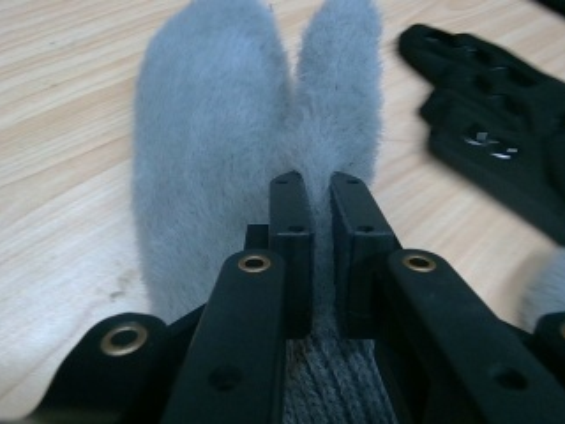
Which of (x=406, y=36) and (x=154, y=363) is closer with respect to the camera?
(x=154, y=363)

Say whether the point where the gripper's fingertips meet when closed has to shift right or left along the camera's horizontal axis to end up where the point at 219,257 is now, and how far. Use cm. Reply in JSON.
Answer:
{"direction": "left", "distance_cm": 3.3}

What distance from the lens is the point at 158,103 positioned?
0.172 meters

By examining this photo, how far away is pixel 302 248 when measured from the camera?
85 mm

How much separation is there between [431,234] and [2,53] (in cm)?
24.5

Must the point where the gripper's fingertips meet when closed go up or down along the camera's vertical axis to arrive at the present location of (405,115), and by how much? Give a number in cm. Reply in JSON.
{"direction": "up", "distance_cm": 5.6}

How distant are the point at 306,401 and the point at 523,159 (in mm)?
168

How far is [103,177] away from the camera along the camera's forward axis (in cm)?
18.2

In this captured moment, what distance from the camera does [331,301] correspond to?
9.9 centimetres

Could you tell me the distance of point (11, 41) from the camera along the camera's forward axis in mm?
212

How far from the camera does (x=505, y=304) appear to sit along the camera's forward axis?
0.172m

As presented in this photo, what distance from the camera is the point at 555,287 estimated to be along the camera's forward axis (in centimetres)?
16.7

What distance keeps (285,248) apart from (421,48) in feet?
0.624

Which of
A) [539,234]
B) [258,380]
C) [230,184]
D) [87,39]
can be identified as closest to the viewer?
[258,380]

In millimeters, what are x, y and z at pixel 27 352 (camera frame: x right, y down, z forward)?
(-98, 54, 148)

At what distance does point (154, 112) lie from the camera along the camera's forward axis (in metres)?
0.171

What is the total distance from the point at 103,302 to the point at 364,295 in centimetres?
11.8

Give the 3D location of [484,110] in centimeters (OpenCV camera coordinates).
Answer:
(10.6, -5.3, 19.9)

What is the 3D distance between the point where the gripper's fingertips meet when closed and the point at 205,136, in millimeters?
71

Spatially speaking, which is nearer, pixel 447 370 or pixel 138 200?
pixel 447 370

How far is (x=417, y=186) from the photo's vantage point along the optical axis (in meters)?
0.195

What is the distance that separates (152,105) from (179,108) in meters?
0.015

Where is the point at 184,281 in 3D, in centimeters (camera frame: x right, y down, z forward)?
(-3.6, 2.5, 14.0)

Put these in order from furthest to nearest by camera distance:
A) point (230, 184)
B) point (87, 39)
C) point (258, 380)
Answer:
point (87, 39) → point (230, 184) → point (258, 380)

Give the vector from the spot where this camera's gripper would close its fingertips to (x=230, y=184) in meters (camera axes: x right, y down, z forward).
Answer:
(-0.031, -0.012, 0.034)

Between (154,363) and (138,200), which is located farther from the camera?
(138,200)

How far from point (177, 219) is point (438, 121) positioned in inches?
5.52
